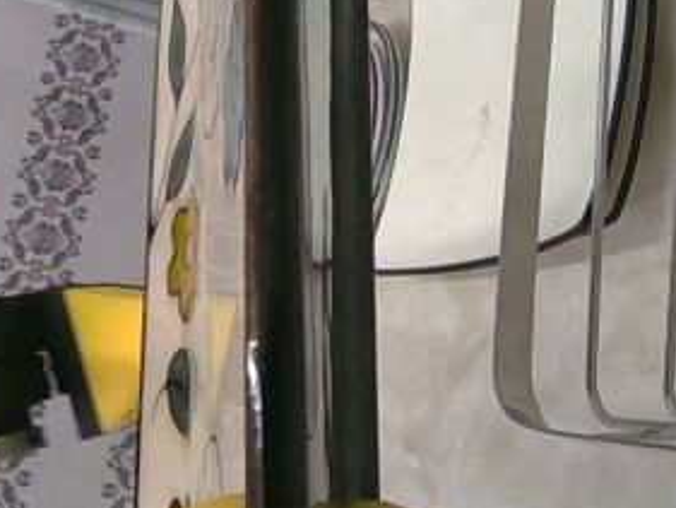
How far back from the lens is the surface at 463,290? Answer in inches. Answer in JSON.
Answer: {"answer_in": 22.0}
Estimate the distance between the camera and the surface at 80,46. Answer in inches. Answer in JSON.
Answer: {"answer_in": 34.7}
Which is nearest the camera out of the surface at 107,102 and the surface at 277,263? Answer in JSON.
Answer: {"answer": "surface at 277,263"}
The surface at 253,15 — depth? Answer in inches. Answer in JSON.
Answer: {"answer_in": 3.0}
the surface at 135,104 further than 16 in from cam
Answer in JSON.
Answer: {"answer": true}
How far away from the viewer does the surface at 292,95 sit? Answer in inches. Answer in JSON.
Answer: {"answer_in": 2.9}
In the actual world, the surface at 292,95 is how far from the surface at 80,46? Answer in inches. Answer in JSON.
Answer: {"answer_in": 33.9}
